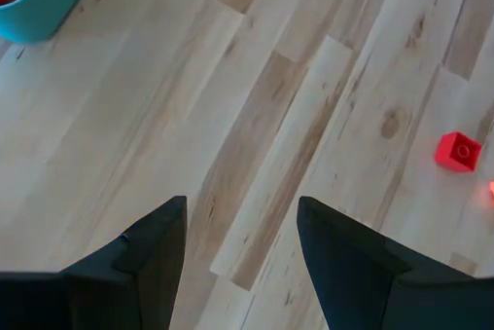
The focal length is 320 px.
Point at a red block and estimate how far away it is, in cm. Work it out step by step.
Pixel: (457, 153)
Edge pixels: (450, 169), (466, 136)
Apparent size = sqrt((466 - 450)**2 + (169 - 136)**2) = 37 px
Physical size ~ 3.7 cm
Depth = focal length * physical size / apparent size = 320 * 3.7 / 37 = 32.0 cm
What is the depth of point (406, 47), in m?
0.356
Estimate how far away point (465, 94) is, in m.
0.357
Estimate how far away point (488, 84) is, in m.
0.364
